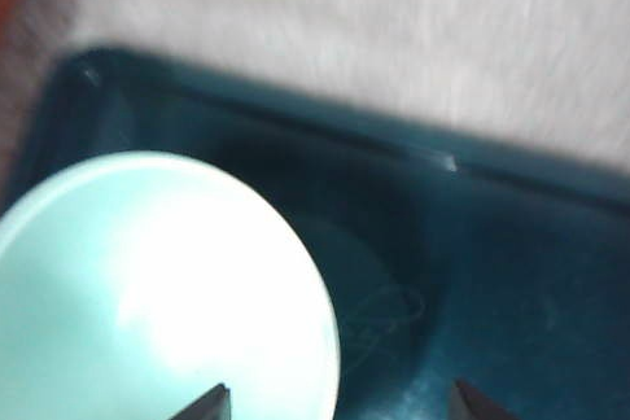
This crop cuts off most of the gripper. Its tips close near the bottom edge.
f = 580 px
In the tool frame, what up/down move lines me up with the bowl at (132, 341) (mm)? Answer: Move 34 mm down.
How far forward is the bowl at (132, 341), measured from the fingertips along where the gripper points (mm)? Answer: I'd say 88 mm.
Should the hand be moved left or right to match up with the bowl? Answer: Left, judging by the image.
